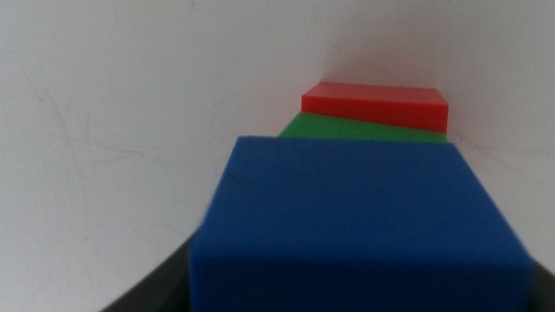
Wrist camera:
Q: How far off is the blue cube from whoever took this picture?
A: Maybe 10.0cm.
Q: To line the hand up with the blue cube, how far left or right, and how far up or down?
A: The offset is 0.1cm right and 1.5cm up.
